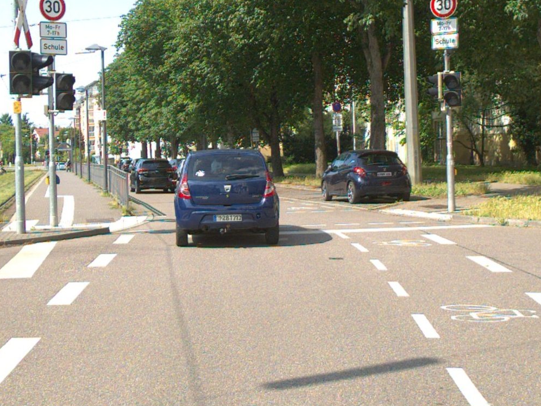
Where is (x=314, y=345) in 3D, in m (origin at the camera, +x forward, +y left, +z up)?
(7.20, -0.35, -1.10)

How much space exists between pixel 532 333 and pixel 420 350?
49.4 inches

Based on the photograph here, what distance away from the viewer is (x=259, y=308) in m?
8.66

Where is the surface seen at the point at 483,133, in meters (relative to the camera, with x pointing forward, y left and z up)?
(58.51, -14.00, 4.37)

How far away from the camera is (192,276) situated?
421 inches

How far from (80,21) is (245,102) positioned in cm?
3000

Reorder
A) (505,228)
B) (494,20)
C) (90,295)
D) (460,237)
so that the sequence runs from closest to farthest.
(90,295), (460,237), (505,228), (494,20)

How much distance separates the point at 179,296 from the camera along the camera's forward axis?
30.8 ft

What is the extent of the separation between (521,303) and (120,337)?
13.5 feet

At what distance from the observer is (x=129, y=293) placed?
9.64 meters

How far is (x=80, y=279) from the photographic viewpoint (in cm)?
1065

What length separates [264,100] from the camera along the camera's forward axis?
48.1 meters

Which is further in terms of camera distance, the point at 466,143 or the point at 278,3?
the point at 466,143

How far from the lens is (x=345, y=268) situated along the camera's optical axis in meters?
11.5

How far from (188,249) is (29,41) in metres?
5.01

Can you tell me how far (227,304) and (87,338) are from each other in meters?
2.02

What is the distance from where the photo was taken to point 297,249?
13666mm

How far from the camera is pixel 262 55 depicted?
43710 millimetres

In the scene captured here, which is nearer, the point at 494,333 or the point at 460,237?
the point at 494,333

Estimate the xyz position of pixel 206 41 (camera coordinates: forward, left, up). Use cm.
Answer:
(3800, 279, 675)

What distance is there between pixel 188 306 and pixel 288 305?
1004 millimetres

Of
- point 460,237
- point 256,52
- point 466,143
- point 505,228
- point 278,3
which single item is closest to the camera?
point 460,237

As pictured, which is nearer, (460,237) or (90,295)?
(90,295)
